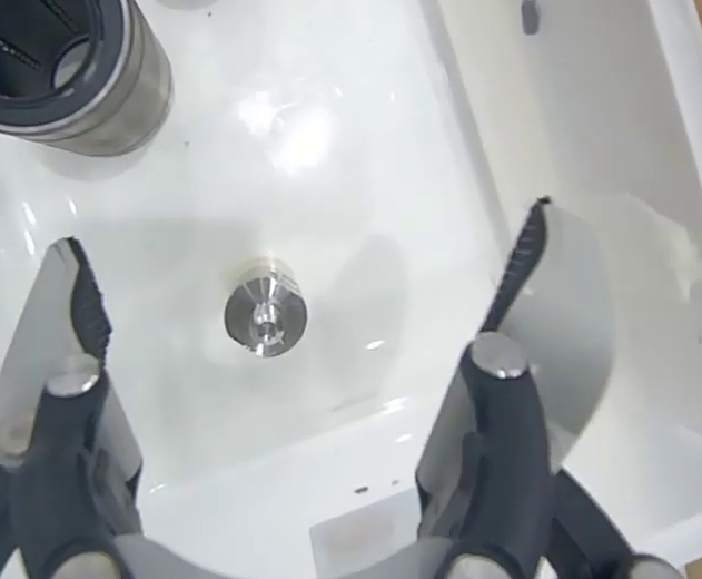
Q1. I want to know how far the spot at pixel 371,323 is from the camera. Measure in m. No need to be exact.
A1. 0.21 meters from the camera.

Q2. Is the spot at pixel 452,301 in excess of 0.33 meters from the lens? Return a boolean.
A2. false

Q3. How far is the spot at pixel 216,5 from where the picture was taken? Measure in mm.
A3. The camera is 180 millimeters from the spot at pixel 216,5.

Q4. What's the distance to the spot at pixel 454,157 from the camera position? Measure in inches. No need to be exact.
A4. Roughly 8 inches from the viewpoint.

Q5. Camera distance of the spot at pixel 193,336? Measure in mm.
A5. I'd estimate 201 millimeters.

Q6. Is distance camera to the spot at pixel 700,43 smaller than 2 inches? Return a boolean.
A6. false

